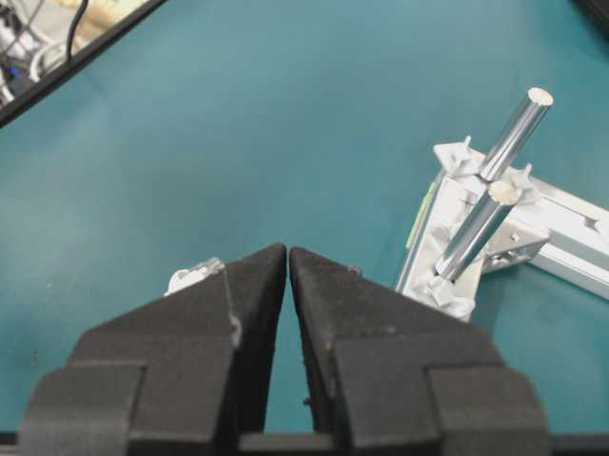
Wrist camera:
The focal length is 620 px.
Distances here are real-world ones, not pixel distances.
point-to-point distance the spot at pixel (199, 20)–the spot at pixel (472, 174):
21.4 centimetres
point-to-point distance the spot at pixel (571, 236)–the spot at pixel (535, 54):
23.0 centimetres
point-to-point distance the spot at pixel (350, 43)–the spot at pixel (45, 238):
25.5 centimetres
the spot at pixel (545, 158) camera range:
39.0 centimetres
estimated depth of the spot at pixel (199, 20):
40.7 centimetres
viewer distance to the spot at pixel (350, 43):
43.1 centimetres
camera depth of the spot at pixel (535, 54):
47.3 centimetres
